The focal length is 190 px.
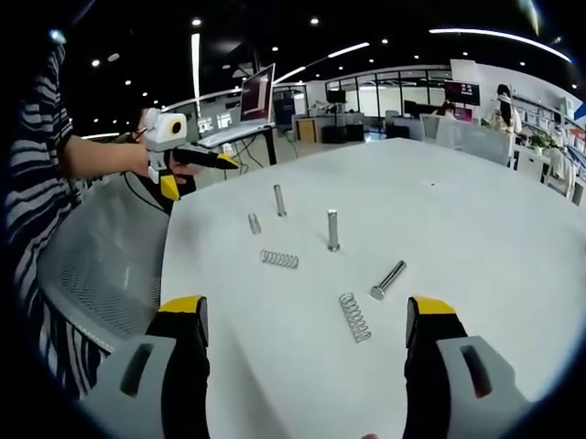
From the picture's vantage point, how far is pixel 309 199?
40.1 centimetres

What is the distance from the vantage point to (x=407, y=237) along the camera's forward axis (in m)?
0.251

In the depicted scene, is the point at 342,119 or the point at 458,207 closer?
the point at 458,207

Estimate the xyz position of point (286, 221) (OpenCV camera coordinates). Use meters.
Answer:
(-0.023, 0.008, 0.337)

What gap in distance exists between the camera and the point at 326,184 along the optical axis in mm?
462

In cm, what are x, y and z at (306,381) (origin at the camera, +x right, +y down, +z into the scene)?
(0.5, 13.3, 11.5)

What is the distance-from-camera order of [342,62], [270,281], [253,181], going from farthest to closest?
1. [342,62]
2. [253,181]
3. [270,281]

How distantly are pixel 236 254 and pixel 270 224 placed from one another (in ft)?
0.286

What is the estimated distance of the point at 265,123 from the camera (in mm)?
651

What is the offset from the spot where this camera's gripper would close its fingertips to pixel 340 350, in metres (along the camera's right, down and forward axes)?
(0.031, 0.054, 0.011)

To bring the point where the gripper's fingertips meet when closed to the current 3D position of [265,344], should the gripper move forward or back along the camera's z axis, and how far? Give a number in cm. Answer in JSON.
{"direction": "forward", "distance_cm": 2.6}

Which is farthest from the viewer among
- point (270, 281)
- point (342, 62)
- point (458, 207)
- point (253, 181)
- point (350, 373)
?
point (342, 62)

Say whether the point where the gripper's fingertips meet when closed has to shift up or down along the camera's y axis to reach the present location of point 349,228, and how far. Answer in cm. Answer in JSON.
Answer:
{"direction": "up", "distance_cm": 4.5}

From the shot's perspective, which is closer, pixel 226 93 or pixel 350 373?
pixel 350 373

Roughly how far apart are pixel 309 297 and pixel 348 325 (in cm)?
5.3

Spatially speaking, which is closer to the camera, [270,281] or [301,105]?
[270,281]

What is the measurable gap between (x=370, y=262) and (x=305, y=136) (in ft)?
17.163

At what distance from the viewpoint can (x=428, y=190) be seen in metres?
0.367

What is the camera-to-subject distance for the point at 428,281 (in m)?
0.178

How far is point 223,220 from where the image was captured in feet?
1.228

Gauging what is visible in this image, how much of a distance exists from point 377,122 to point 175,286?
591.8 centimetres

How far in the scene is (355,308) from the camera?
173 mm

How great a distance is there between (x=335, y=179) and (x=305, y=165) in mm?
179

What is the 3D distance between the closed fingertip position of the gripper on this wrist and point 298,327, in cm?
5.9

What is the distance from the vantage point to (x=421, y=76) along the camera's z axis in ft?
11.273

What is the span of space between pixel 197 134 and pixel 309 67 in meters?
3.776

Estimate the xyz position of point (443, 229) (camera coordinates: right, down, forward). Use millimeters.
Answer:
(231, 19, 249)
